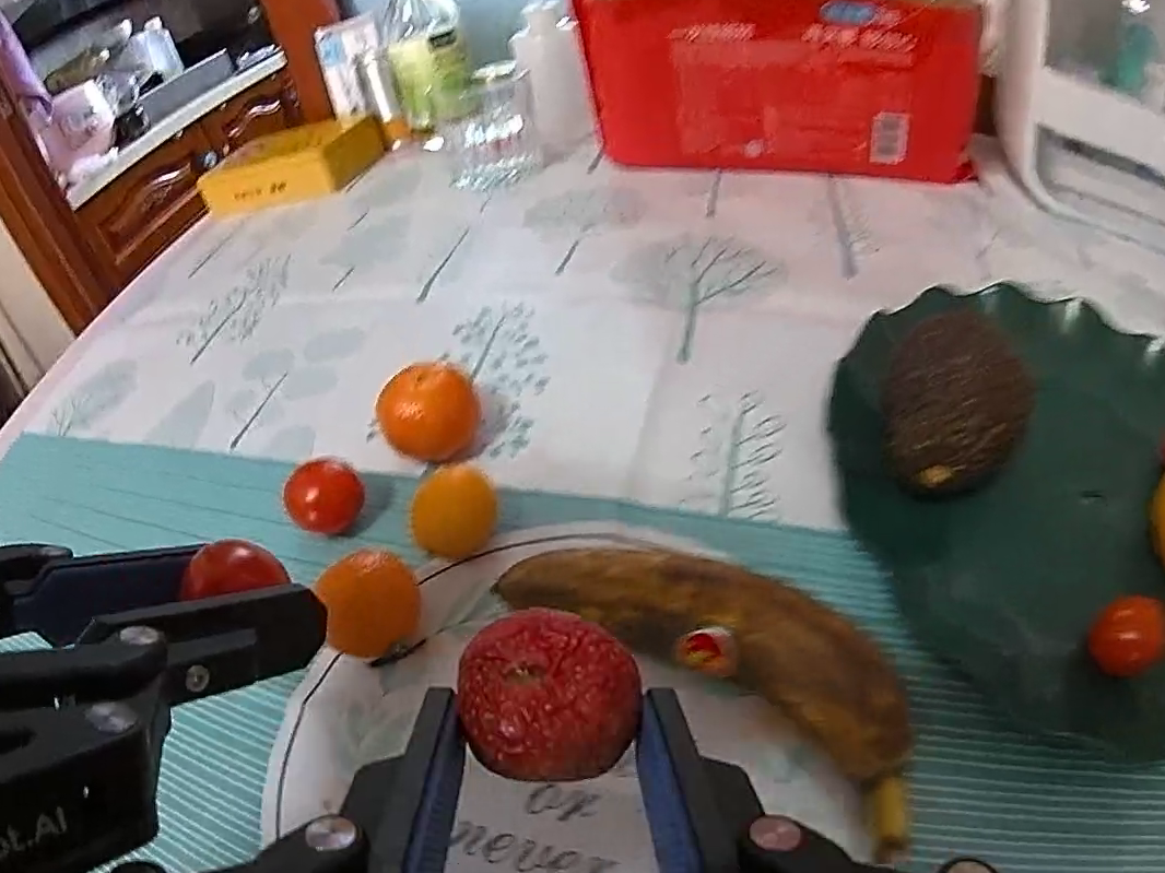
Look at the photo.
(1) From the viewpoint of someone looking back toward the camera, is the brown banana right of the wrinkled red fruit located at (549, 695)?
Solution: No.
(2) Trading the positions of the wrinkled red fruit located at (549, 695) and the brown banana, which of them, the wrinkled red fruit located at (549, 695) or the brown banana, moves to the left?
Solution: The brown banana.
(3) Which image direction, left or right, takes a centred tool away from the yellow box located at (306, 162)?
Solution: Right.
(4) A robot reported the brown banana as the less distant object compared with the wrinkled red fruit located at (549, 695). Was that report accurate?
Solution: No.
